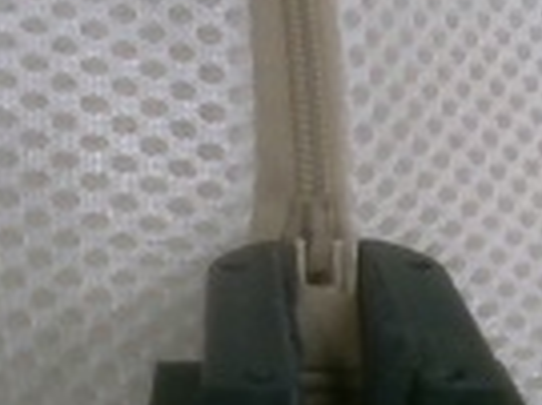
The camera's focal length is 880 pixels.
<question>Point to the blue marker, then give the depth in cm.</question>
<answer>can't see any blue marker</answer>
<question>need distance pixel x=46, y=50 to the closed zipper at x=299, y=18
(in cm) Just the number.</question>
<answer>3.3</answer>
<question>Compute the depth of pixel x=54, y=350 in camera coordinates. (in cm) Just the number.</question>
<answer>9.4</answer>
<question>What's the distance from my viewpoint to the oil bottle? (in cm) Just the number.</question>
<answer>not in frame</answer>
